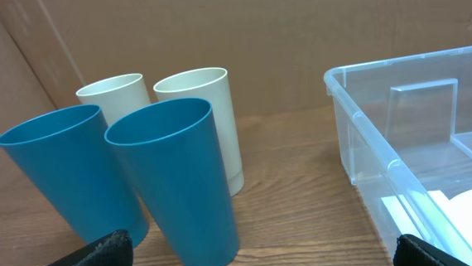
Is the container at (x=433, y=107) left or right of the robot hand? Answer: Right
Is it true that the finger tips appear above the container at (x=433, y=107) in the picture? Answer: No
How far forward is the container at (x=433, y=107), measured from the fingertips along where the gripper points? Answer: 303 millimetres
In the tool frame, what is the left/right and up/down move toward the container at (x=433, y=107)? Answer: 243 millimetres right, 44 millimetres down
